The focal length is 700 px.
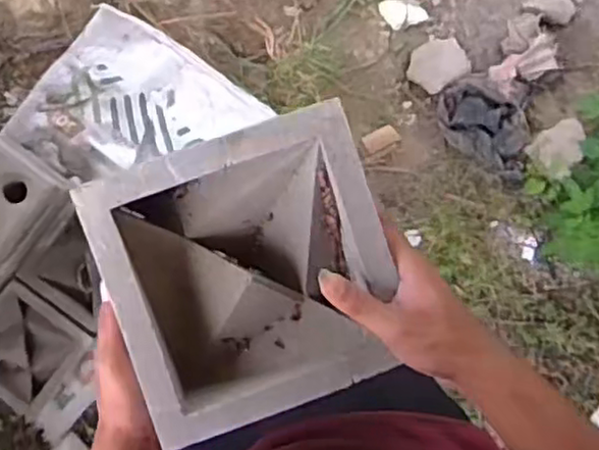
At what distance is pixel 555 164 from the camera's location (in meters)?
1.492

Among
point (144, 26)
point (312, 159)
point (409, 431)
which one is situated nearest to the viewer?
point (312, 159)

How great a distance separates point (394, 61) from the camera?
60.58 inches

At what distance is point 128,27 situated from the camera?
1.462 m

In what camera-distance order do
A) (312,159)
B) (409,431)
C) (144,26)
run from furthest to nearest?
(144,26)
(409,431)
(312,159)

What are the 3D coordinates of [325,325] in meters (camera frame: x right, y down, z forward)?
(0.019, 0.076, 0.553)

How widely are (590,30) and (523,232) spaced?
0.480 meters

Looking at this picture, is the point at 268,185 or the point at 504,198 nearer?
the point at 268,185

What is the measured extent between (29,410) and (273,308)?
1.038 metres

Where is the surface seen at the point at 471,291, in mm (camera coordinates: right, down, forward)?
(353, 135, 1521)

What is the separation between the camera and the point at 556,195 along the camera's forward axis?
4.773 feet

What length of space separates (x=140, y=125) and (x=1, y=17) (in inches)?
14.93

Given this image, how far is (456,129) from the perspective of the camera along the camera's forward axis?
1.528m

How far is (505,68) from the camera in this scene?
4.896 feet

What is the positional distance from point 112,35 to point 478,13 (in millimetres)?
801

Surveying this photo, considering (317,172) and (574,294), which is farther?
(574,294)

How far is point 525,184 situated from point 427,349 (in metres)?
1.074

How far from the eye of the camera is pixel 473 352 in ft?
1.653

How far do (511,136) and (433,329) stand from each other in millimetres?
1078

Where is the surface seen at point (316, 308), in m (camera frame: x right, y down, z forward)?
(0.012, 0.064, 0.552)

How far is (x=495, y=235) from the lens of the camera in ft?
5.050

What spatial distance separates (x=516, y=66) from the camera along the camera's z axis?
1496 mm

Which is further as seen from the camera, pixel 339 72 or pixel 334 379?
pixel 339 72
